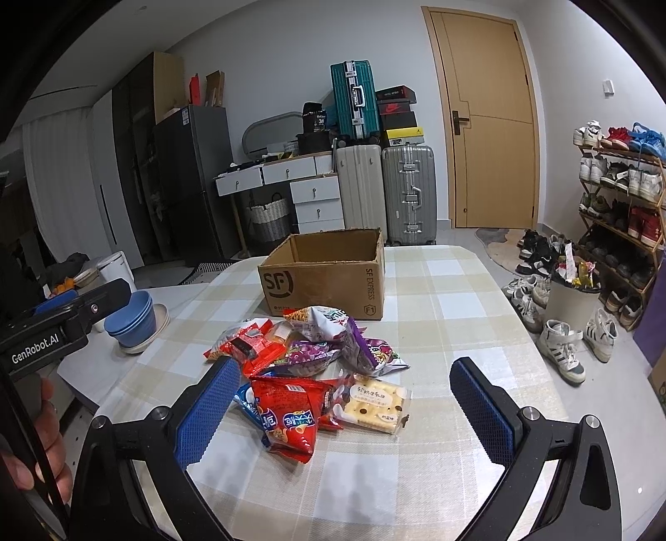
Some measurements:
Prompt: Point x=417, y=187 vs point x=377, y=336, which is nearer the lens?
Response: Closer: point x=377, y=336

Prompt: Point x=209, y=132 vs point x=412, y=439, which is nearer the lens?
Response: Closer: point x=412, y=439

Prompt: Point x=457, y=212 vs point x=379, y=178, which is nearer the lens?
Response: Closer: point x=379, y=178

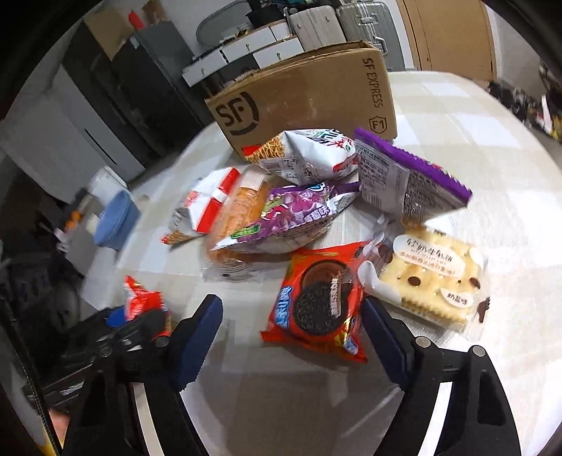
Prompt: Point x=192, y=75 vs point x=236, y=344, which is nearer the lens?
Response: Closer: point x=236, y=344

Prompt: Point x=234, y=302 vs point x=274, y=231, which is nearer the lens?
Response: Closer: point x=274, y=231

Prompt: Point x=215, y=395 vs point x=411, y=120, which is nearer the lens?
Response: Closer: point x=215, y=395

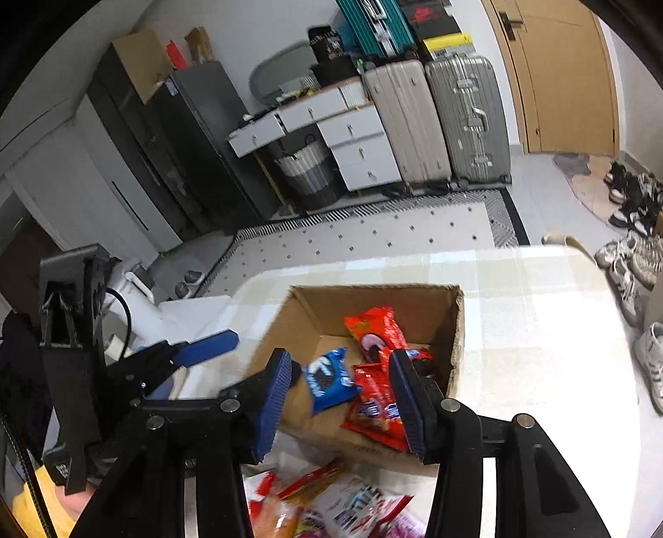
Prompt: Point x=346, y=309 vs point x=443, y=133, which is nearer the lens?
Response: Closer: point x=346, y=309

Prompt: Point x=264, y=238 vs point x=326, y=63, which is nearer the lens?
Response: Closer: point x=326, y=63

